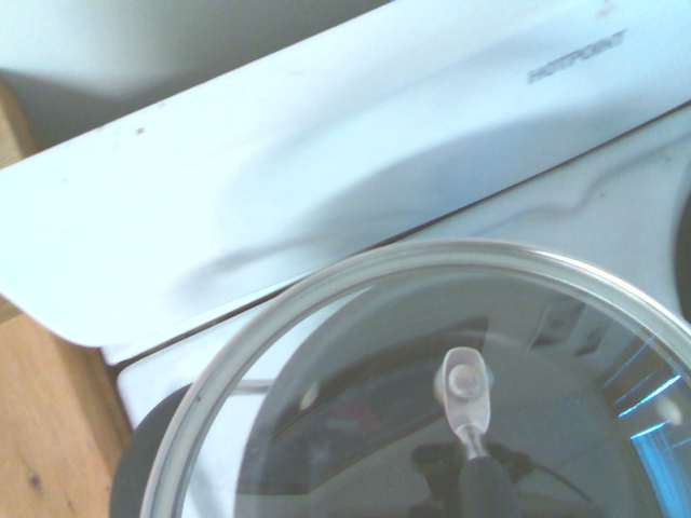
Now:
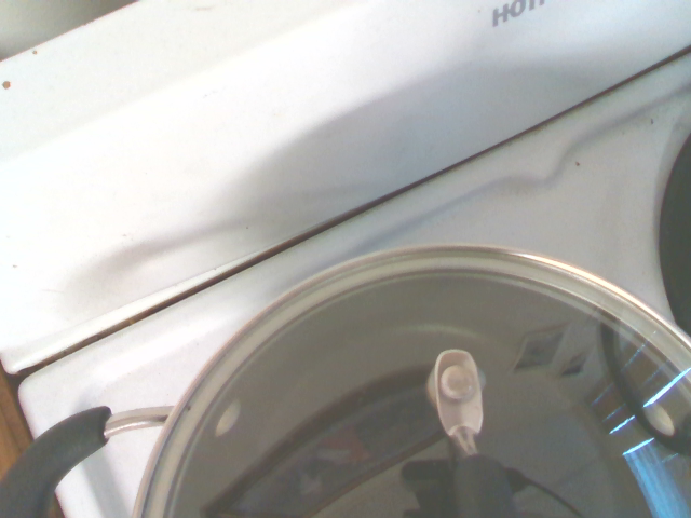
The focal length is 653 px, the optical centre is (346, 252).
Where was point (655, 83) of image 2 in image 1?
[673, 125]
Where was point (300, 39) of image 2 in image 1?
[374, 96]
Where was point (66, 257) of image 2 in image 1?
[175, 266]
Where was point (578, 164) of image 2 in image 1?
[603, 195]
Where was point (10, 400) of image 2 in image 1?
[109, 388]
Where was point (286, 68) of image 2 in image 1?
[361, 119]
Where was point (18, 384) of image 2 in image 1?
[117, 374]
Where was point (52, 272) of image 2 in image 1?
[162, 278]
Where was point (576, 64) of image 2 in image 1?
[600, 110]
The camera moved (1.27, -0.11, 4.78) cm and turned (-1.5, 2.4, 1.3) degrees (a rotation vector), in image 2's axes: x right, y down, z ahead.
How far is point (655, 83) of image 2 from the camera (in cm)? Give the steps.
In image 1: (673, 125)
Lens distortion: small
With the camera's turn undone = (673, 125) rotated by (1.5, -2.4, -1.3) degrees = (638, 103)
Shift in y = 103 - 83 = 20 px
Pixels from centre = 103 - 252 = -149 px
Depth = (focal length · move down - pixels from centre · move ahead) / shift = (653 · (-0.11) - (-149) · 4.78) / 20 = (-71.83 - (-712.22)) / 20 = 640.39 / 20 = 32.0 cm
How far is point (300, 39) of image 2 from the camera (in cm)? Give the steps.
In image 1: (374, 96)
Lens distortion: small
With the camera's turn undone = (374, 96) rotated by (1.5, -2.4, -1.3) degrees = (343, 78)
Shift in x = 343 - 300 = 43 px
Pixels from centre = 343 - 346 = -3 px
Depth = (focal length · move right - pixels from centre · move ahead) / shift = (653 · 1.27 - (-3) · 4.78) / 43 = (829.31 - (-14.34)) / 43 = 843.65 / 43 = 19.6 cm
